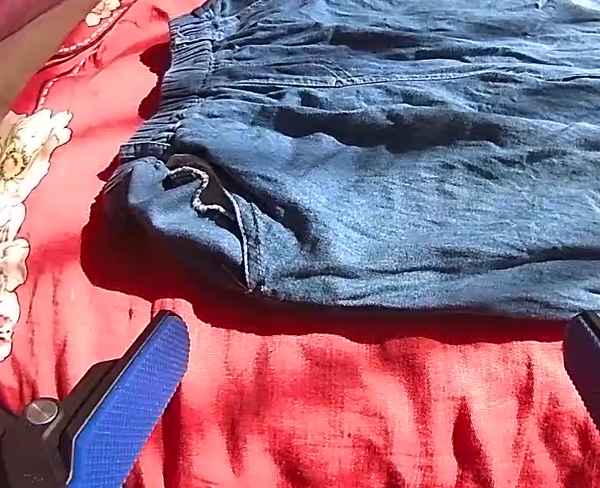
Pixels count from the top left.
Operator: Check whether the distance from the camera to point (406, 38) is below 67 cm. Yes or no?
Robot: Yes
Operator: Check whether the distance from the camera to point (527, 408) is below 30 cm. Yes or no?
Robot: Yes
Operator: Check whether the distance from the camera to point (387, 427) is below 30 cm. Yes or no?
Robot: Yes
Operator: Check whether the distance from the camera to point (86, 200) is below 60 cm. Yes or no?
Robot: Yes
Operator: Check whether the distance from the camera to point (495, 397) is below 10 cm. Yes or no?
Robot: No
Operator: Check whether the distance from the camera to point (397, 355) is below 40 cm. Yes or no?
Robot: Yes
